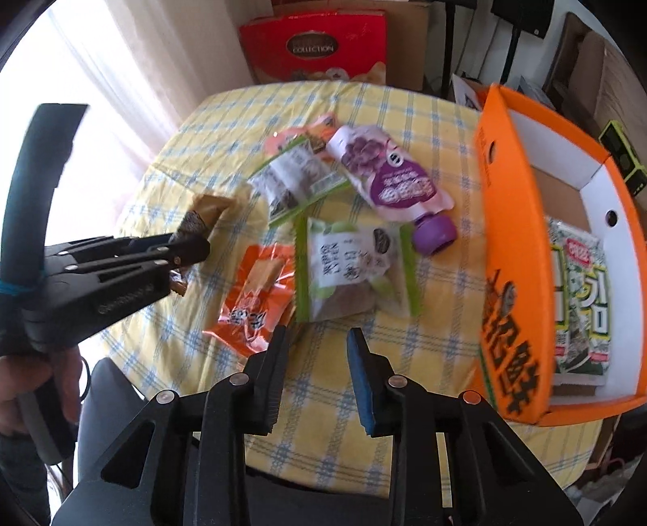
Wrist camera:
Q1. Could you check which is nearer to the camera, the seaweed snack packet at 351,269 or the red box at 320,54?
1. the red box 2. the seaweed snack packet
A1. 2

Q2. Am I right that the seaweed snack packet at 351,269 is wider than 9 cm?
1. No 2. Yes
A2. 1

